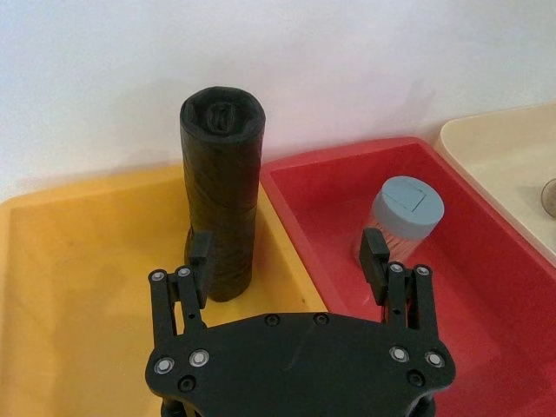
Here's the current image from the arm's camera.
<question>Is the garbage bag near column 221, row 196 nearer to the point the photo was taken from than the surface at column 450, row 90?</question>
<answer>Yes.</answer>
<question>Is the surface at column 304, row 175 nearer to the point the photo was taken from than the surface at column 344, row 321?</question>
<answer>No.</answer>
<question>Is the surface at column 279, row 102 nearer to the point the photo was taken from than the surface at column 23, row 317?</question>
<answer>No.</answer>
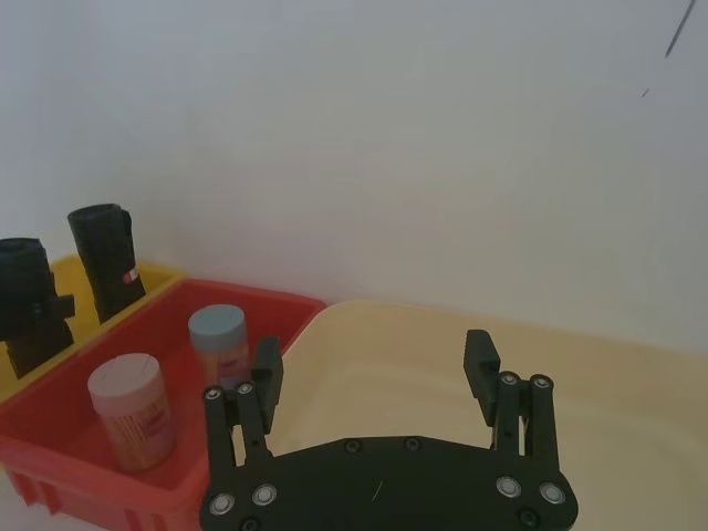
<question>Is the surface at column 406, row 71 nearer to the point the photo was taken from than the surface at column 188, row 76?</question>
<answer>Yes.</answer>
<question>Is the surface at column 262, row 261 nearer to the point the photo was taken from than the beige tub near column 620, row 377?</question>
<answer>No.</answer>
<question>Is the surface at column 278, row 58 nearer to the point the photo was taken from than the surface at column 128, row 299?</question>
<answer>Yes.</answer>
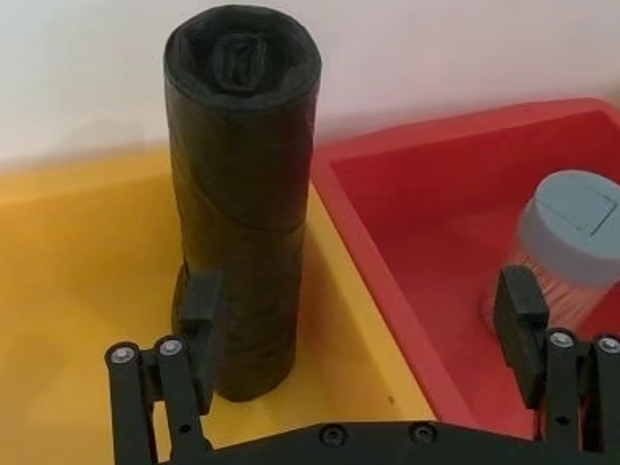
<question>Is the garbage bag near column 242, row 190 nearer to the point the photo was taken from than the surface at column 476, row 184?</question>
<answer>Yes.</answer>
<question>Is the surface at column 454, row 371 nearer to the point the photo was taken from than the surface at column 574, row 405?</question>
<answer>No.</answer>
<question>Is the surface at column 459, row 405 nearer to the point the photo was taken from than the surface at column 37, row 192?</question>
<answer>Yes.</answer>
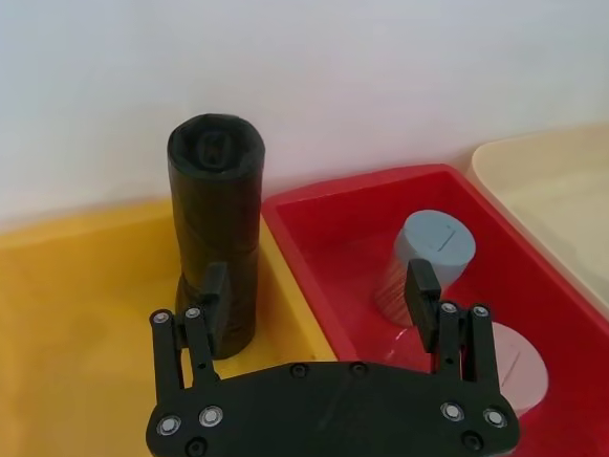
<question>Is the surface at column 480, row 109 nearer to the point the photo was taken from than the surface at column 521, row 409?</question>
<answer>No.</answer>
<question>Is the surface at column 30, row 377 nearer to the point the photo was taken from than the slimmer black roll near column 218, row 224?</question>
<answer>No.</answer>
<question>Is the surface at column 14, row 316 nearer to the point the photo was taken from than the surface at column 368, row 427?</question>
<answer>No.</answer>
